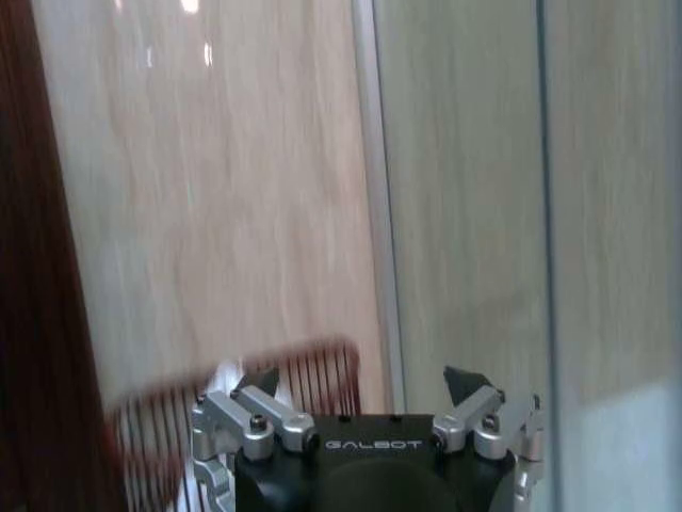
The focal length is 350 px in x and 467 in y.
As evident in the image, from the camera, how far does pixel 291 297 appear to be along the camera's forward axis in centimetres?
54.8

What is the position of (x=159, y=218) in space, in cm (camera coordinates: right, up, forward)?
(-27.2, 4.9, 50.1)

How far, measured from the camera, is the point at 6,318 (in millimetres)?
432

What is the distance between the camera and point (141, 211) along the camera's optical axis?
19.49 inches

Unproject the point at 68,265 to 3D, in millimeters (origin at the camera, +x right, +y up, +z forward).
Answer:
(-374, -2, 462)

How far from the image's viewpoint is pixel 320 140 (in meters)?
0.543

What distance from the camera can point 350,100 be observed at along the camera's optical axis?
0.550 meters

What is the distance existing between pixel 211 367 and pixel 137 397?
0.103 metres

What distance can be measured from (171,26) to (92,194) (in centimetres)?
20.9

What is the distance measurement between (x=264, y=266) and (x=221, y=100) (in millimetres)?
194

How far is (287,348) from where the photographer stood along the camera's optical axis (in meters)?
0.548

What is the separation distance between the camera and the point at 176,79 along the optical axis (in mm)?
494

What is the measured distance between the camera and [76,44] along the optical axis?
0.463 metres

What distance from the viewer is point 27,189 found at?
0.429 metres

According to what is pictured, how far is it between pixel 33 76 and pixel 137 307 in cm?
25.7

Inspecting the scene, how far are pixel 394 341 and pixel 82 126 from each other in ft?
1.650

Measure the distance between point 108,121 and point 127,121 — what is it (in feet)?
0.079

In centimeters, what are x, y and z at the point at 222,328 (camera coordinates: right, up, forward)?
(-19.1, -7.4, 52.9)
